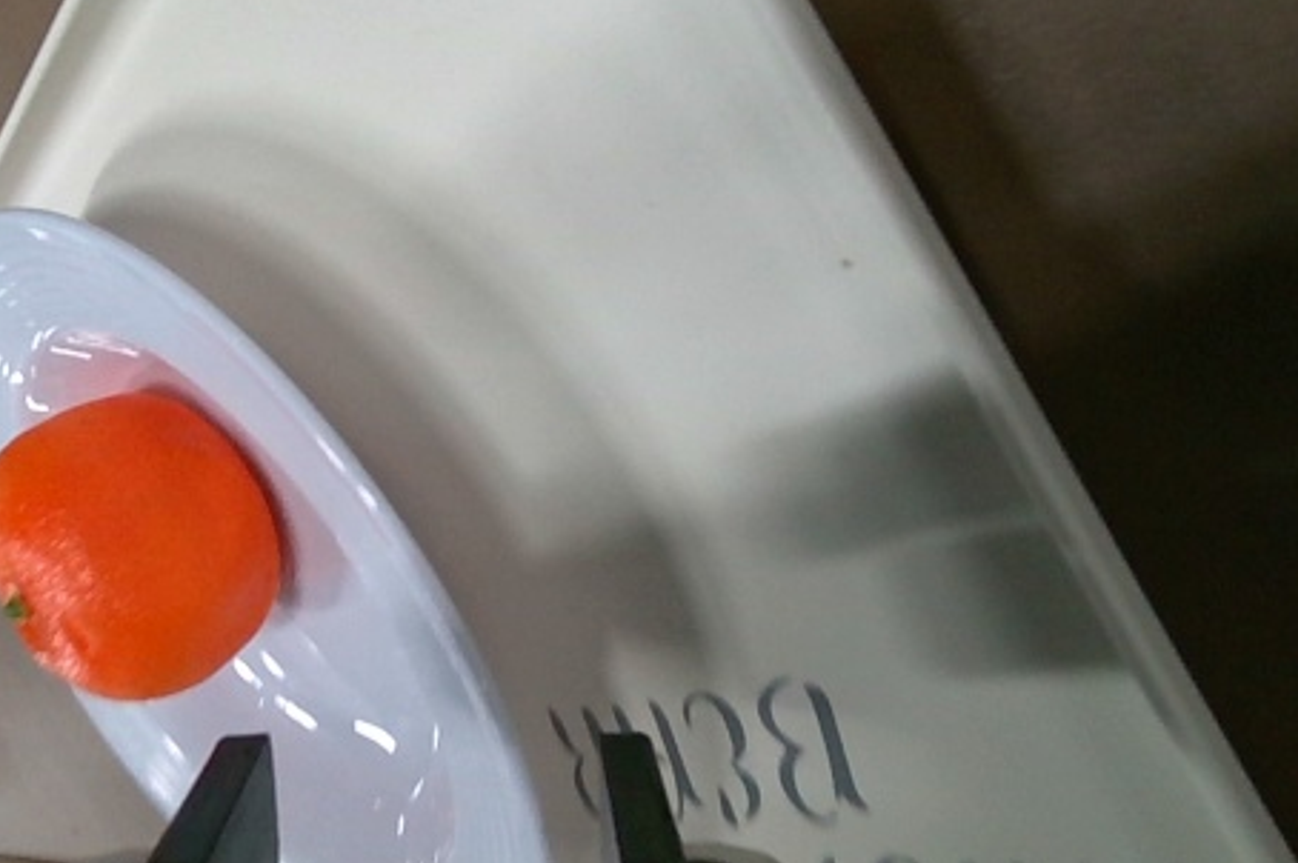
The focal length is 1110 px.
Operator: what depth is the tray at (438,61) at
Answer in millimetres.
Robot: 181 mm.
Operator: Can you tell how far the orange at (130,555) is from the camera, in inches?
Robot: 9.6 in.
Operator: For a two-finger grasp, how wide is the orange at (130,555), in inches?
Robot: 2.5 in.
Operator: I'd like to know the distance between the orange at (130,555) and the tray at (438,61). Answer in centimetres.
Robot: 13.2 cm.
